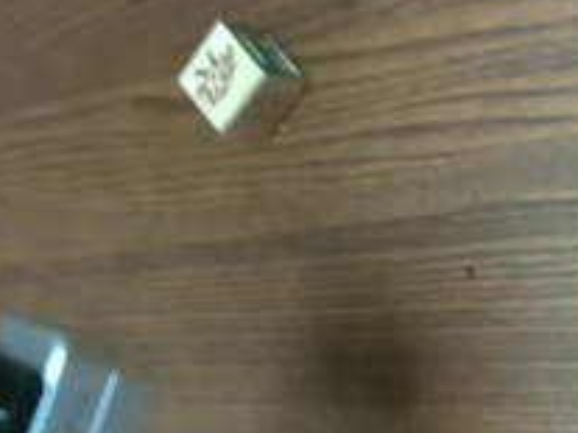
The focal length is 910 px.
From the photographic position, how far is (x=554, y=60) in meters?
0.308

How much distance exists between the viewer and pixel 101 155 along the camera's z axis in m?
0.441

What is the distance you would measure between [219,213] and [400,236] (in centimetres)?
8.9

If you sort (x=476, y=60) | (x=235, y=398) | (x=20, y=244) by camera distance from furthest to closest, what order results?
(x=20, y=244) → (x=235, y=398) → (x=476, y=60)

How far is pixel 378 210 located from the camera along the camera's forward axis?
13.85 inches

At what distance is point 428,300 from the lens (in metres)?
0.339

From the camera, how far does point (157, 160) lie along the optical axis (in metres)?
0.420

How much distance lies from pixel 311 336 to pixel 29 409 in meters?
0.172

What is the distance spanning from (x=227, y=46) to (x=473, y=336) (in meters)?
0.141

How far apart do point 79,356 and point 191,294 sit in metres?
0.192

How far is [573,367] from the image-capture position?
0.304m

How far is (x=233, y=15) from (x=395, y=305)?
0.454 feet

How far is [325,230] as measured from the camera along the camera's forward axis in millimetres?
367

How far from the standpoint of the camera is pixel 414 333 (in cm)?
34.3

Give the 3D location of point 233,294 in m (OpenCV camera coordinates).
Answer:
(-0.022, 0.034, 0.397)

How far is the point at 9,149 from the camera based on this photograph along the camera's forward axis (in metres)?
0.478

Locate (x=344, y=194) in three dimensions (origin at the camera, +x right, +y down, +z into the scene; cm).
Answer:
(2.3, -0.8, 36.1)

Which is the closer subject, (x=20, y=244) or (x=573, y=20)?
(x=573, y=20)

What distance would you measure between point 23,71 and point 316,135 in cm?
17.1

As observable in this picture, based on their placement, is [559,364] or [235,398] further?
[235,398]

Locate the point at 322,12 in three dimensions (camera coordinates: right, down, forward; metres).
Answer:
(0.015, -0.078, 0.365)

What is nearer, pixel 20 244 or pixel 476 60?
pixel 476 60

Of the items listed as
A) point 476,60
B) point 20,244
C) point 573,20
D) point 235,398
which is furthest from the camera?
point 20,244
